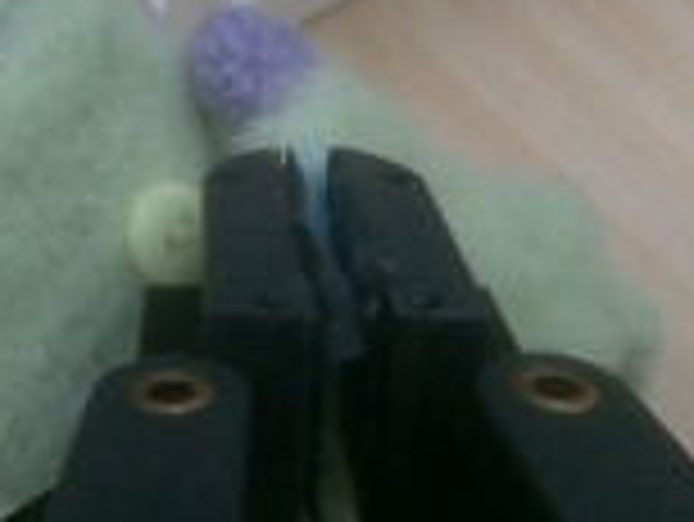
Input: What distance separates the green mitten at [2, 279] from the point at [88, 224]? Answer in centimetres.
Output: 1.0 centimetres
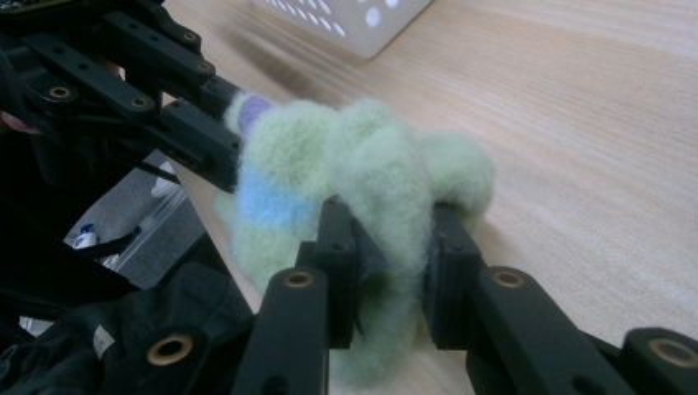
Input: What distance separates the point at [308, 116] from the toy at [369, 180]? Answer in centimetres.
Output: 2.8 centimetres
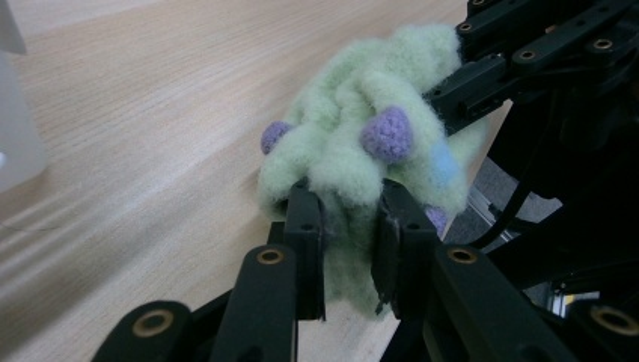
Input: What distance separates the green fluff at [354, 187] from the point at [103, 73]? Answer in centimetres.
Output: 11.9 centimetres
